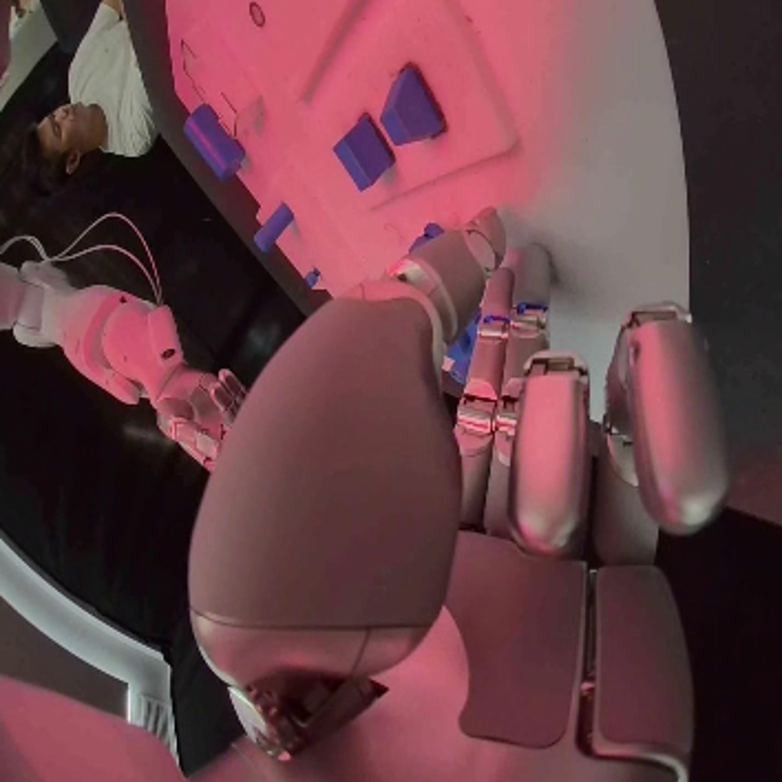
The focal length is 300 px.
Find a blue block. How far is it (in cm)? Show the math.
Position in the image: (409, 115)
Edges: (394, 82), (421, 138)
Size in the image = sqrt((421 - 394)^2 + (138 - 82)^2) = 62 px
Physical size: about 1.9 cm
Depth = focal length * physical size / size in the image = 300 * 1.9 / 62 = 9.2 cm
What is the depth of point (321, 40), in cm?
9.7
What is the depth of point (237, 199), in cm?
41.5
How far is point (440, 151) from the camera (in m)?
0.108
